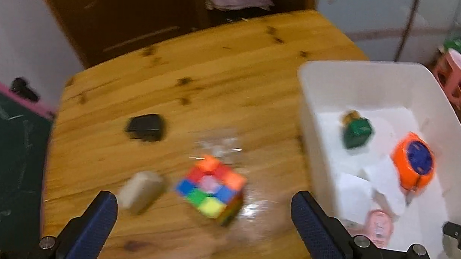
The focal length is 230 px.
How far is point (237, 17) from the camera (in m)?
1.022
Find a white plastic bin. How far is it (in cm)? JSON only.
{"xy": [378, 91], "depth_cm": 28.7}
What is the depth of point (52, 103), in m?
1.031
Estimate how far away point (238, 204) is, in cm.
27.6
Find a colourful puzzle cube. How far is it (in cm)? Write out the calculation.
Pixel: (212, 186)
Edges: (198, 210), (231, 169)
Size in pixels = √((231 - 198)² + (210 - 169)²) = 53 px
Physical size ≈ 5.6 cm
Distance = focal length × physical size / size in pixels = 230 × 5.6 / 53 = 24.3 cm
